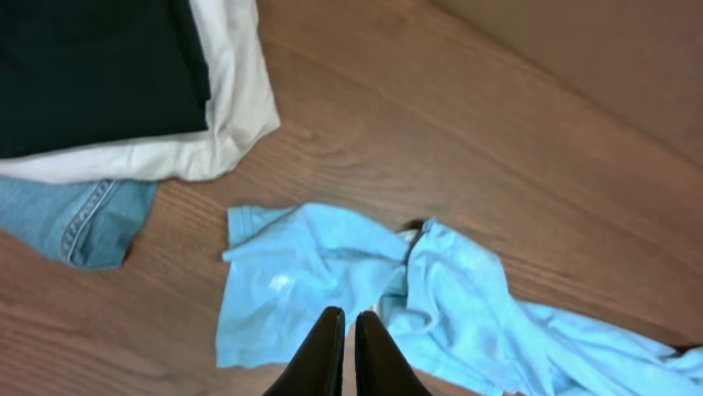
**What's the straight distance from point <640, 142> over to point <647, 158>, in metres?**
about 0.026 metres

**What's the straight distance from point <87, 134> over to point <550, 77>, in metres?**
about 0.559 metres

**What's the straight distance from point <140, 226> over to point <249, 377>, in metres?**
about 0.185 metres

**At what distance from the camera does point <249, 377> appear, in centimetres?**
about 35.0 centimetres

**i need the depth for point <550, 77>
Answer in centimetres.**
about 50.9 centimetres

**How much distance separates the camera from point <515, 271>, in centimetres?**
about 43.6 centimetres

